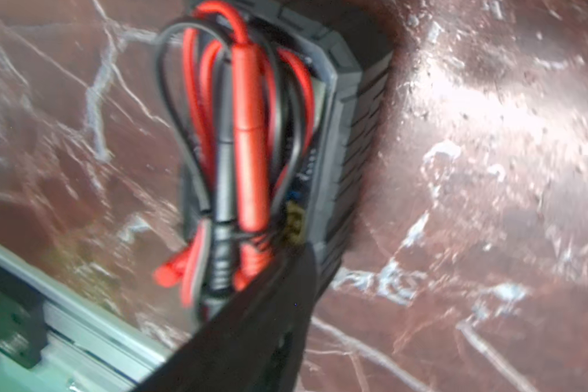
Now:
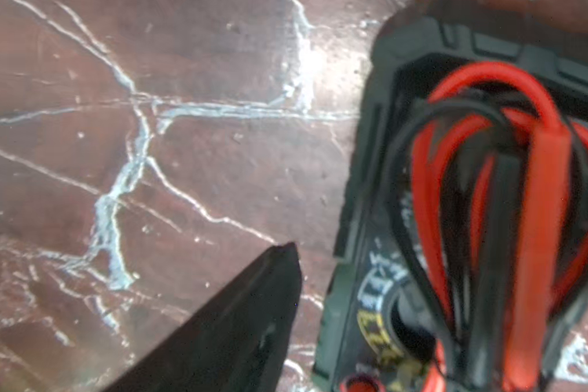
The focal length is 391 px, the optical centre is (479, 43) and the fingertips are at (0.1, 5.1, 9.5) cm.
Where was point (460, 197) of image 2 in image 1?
[213, 91]
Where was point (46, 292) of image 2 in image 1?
[61, 154]
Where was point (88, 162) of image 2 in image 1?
[81, 63]
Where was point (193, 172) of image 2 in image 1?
[138, 79]
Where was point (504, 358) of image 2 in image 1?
[237, 205]
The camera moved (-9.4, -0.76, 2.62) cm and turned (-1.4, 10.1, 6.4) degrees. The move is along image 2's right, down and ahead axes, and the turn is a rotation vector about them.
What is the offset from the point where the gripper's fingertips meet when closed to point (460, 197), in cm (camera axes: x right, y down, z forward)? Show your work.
Same point in image 1: (213, 91)
Lens distortion: small
With the camera's turn undone = (213, 91) rotated by (1.4, -10.1, -6.4) degrees = (107, 126)
Parallax in x = 107 - 460 = -353 px
Pixels from centre = 107 - 479 = -372 px
Depth = (focal length * move right - pixels from centre * move ahead) / parallax = (391 * (-9.4) - (-372) * 2.62) / (-353) = (-3675.4 - (-974.64)) / (-353) = -2700.76 / (-353) = 7.7 cm
Right of the camera ≈ -0.4 cm
Down from the camera ≈ 2.8 cm
From the fingertips = (right, down, depth) - fingertips = (-0.4, 2.8, 7.7) - (0.1, 5.1, 9.5) = (-0.5, -2.3, -1.8) cm
Is that point where the fingertips would close? no
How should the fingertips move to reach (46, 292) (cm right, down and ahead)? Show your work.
Same point in image 1: (61, 154)
Lens distortion: small
With the camera's turn undone = (61, 154) rotated by (1.4, -10.1, -6.4) degrees = (-97, 231)
Parallax in x = -97 - 46 = -143 px
Pixels from centre = -97 - 479 = -576 px
Depth = (focal length * move right - pixels from centre * move ahead) / parallax = (391 * (-9.4) - (-576) * 2.62) / (-143) = (-3675.4 - (-1509.12)) / (-143) = -2166.28 / (-143) = 15.1 cm
Right of the camera ≈ -16.8 cm
Down from the camera ≈ 9.0 cm
From the fingertips = (right, down, depth) - fingertips = (-16.8, 9.0, 15.1) - (0.1, 5.1, 9.5) = (-16.9, 3.9, 5.6) cm
Is that point where the fingertips would close? no
